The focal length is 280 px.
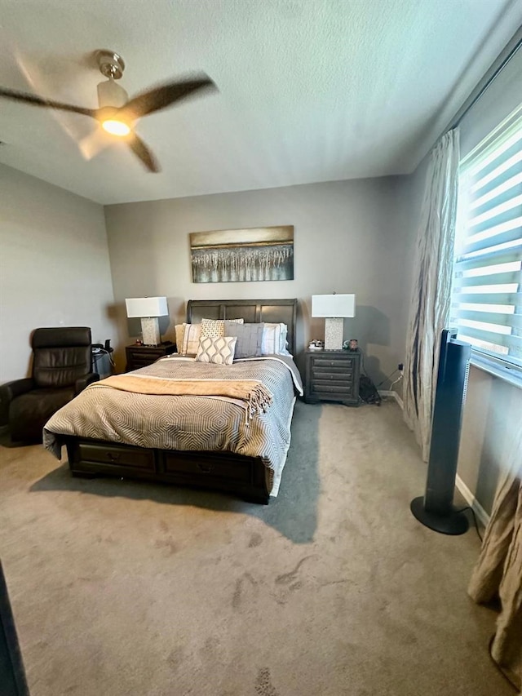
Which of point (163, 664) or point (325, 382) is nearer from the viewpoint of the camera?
point (163, 664)

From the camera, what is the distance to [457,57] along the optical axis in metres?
1.70

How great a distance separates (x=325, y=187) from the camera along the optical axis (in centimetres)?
361

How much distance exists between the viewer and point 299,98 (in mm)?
2049

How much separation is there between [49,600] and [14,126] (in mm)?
3294

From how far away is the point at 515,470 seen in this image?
116 cm

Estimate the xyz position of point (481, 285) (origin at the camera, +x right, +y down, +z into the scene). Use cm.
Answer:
(152, -43, 196)

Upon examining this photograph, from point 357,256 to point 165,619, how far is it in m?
3.78

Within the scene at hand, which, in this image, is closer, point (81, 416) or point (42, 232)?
point (81, 416)

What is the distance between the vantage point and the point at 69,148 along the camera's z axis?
105 inches

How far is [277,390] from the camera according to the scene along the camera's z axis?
2.31 meters

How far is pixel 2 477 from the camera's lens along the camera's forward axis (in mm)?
2252

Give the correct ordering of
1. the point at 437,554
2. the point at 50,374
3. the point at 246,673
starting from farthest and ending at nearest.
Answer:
the point at 50,374, the point at 437,554, the point at 246,673

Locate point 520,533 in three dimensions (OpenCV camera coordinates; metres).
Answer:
(0.99, 0.71, 1.08)

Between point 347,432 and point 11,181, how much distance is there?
4385 millimetres

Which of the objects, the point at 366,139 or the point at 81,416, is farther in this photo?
the point at 366,139

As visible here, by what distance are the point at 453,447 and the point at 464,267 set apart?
1.40 m

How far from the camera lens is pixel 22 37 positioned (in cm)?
156

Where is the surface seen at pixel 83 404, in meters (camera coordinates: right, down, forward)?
(-1.30, 0.41, 2.08)

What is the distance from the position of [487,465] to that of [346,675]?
1327mm

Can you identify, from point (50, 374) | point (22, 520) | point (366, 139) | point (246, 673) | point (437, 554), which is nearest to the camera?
point (246, 673)

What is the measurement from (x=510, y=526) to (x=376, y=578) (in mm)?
646

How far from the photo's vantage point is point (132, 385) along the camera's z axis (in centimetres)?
223
